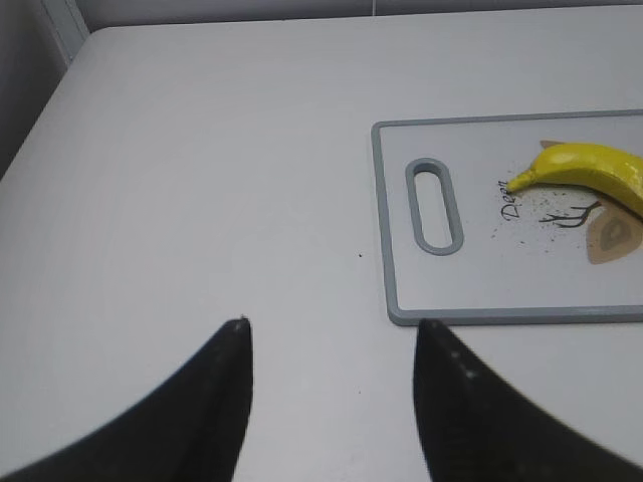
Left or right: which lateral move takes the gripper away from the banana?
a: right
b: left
b
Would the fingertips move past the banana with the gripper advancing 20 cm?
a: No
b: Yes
a
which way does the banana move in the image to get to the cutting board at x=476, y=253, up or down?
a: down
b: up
a
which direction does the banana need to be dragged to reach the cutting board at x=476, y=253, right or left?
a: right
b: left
b
